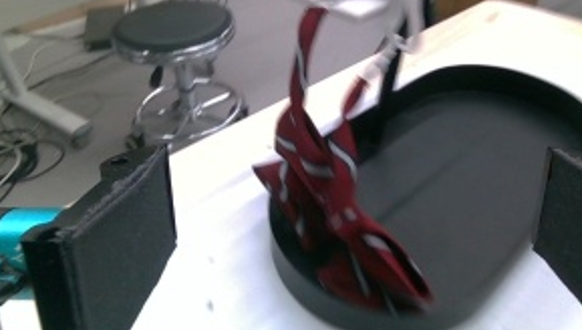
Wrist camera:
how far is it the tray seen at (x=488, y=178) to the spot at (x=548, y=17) roughly 15.8 in
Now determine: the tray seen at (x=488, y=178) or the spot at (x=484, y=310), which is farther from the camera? the tray seen at (x=488, y=178)
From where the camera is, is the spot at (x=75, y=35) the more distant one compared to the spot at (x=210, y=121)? yes
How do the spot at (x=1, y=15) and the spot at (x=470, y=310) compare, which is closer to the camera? the spot at (x=470, y=310)
